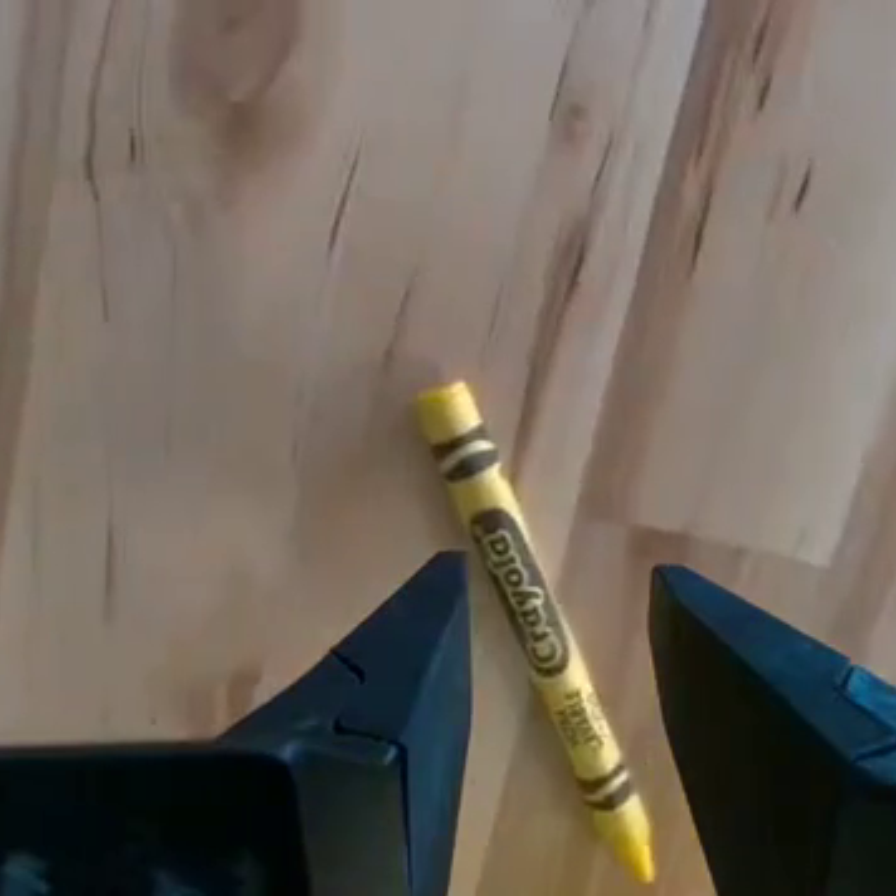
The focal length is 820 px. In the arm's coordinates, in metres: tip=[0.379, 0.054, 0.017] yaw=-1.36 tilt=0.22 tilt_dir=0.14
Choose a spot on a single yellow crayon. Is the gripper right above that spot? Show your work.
Single yellow crayon: pixel (529, 620)
Going straight down, the gripper lands at: (566, 546)
Gap right in the picture ≈ -0.007 m
Gap up in the picture ≈ -0.012 m
Picture right, in the arm's axes = (cos(yaw), sin(yaw)) = (cos(-1.36), sin(-1.36)) = (0.209, -0.978)
Picture up, in the arm's axes = (-sin(yaw), cos(yaw)) = (0.978, 0.209)
Move = gap right * picture right + gap up * picture up = -0.007 * (0.209, -0.978) + (-0.012) * (0.978, 0.209) = (-0.013, 0.004) m
Target = tip + move = (0.379, 0.054) + (-0.013, 0.004) = (0.366, 0.058) m
Distance to move = sqrt((-0.013)^2 + 0.004^2) = 0.014 m
Lined up (within 0.02 m)? 0.014 < 0.02, so yes
